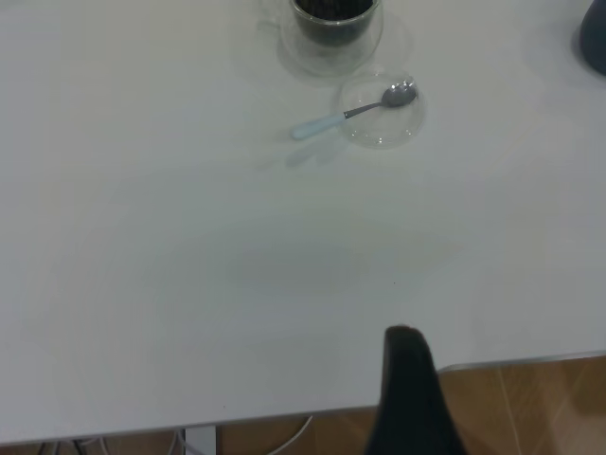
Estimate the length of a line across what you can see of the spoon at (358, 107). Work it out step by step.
True size ≈ 13.2 cm
Opposite edges: (290, 130), (415, 89)
Apparent size = √((415 - 290)² + (130 - 89)²) = 132 px
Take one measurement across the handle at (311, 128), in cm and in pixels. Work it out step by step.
True size ≈ 5.5 cm
Opposite edges: (292, 135), (345, 117)
Apparent size = √((345 - 292)² + (135 - 117)²) = 56 px
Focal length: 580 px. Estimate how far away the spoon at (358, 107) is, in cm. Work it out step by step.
Distance from the camera = focal length · true size / apparent size = 580 · 13.2 / 132 = 58.0 cm
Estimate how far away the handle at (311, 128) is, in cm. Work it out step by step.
Distance from the camera = focal length · true size / apparent size = 580 · 5.5 / 56 = 57.0 cm
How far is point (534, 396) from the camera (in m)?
1.207
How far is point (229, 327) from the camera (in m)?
0.473
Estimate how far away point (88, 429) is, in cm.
44.1
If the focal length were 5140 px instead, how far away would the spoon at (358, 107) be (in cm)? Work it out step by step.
Distance from the camera = focal length · true size / apparent size = 5140 · 13.2 / 132 = 514.0 cm
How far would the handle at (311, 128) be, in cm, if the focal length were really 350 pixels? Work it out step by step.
Distance from the camera = focal length · true size / apparent size = 350 · 5.5 / 56 = 34.4 cm
